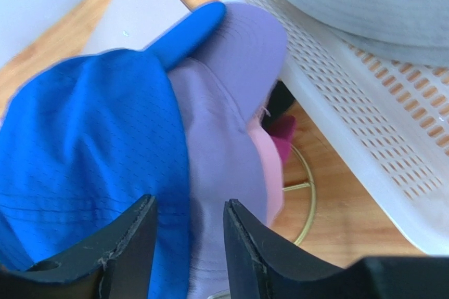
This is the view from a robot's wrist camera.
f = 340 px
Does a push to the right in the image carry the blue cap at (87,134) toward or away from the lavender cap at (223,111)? Toward.
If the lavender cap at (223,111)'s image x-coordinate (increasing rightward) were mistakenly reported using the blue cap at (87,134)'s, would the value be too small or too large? Too small.
